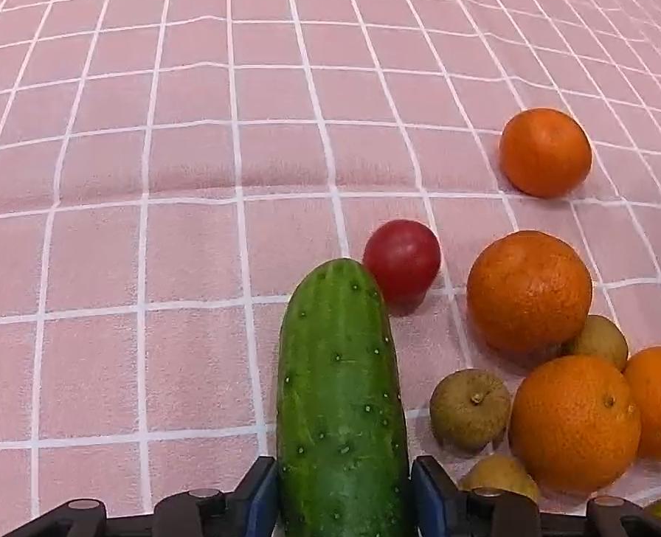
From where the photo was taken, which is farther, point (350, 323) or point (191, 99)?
point (191, 99)

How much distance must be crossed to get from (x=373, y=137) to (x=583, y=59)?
19.6 cm

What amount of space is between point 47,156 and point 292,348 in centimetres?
15.5

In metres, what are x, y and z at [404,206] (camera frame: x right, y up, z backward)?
(0.031, 0.027, -0.230)

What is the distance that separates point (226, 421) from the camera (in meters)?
0.170

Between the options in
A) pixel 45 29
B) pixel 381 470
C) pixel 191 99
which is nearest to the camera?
pixel 381 470

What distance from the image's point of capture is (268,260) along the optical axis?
20.6cm

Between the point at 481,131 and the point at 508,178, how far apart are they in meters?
0.036

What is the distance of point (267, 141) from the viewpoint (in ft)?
0.785

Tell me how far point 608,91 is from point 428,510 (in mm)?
316

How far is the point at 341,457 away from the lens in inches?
4.88

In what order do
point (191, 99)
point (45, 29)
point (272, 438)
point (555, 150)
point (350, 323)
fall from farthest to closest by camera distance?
point (45, 29)
point (191, 99)
point (555, 150)
point (272, 438)
point (350, 323)

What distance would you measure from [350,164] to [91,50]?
6.32 inches

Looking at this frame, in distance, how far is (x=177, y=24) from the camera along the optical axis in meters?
0.285

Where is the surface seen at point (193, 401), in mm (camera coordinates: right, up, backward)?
(-45, -43, -172)

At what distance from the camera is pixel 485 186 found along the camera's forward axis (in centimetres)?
24.5

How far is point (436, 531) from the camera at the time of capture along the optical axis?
0.099 meters

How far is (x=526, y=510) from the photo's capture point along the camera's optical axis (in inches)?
3.41

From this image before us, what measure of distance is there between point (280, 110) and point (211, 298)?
10.5 cm

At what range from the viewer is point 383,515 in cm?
11.8

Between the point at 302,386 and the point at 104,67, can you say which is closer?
the point at 302,386

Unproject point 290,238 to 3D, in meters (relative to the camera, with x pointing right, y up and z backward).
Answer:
(-0.015, 0.012, -0.212)

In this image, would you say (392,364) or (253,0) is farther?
(253,0)
